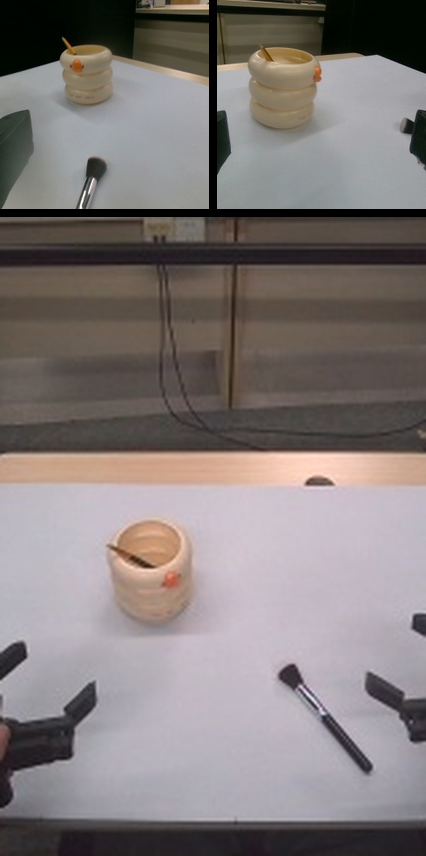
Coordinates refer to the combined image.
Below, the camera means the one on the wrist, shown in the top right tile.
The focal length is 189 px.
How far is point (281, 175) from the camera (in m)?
0.214
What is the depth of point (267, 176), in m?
0.211
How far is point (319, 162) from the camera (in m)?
0.236
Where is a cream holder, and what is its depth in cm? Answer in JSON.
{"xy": [282, 87], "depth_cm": 24.2}
